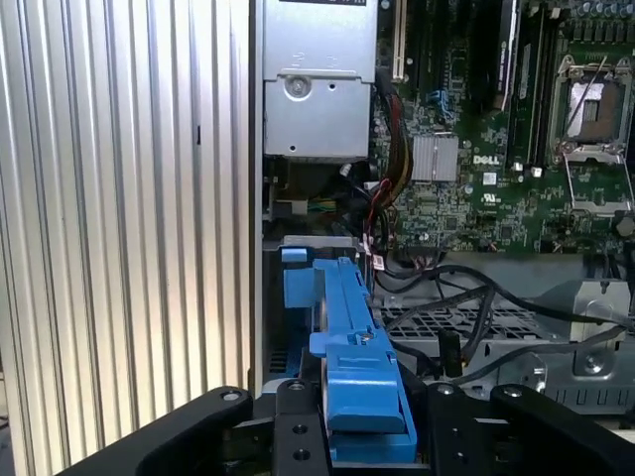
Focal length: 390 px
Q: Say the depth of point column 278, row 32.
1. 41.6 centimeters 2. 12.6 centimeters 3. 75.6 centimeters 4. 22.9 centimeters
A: 4
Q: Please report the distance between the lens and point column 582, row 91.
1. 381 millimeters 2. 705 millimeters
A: 1
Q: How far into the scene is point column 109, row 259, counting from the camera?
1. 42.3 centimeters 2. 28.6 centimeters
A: 1
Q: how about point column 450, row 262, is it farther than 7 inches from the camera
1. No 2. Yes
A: 2
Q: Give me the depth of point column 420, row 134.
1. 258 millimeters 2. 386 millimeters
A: 2
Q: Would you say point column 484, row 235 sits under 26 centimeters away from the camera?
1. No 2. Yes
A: 1
